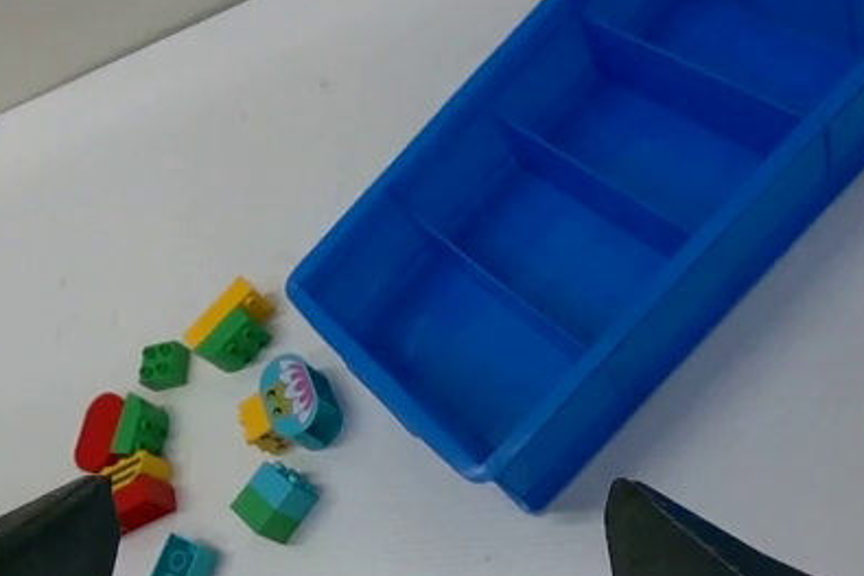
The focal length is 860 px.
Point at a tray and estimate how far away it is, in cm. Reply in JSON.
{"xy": [738, 47], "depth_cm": 54.1}
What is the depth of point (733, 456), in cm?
45.5
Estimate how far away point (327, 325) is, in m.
0.507
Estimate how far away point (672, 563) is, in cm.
11.5
